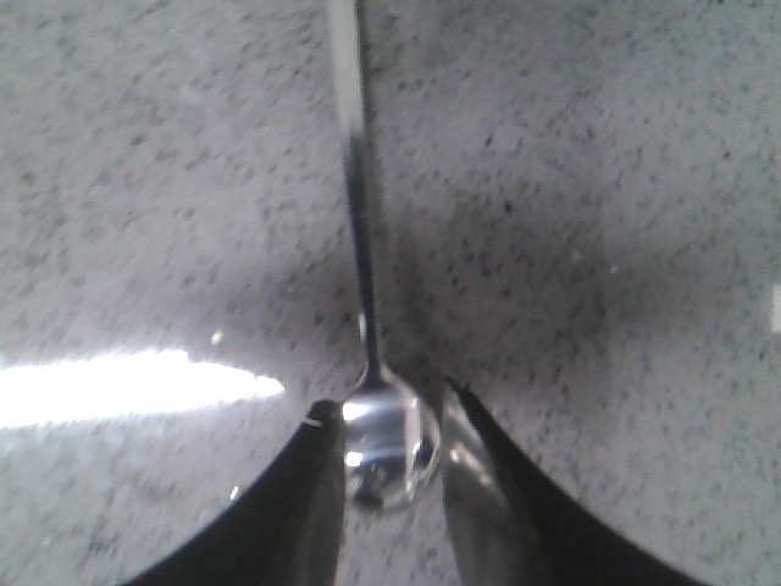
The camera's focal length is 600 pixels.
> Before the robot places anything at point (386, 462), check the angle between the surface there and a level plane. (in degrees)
11
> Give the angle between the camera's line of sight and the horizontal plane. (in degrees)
81
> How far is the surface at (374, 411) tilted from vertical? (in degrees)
77
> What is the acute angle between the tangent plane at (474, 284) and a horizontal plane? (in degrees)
0
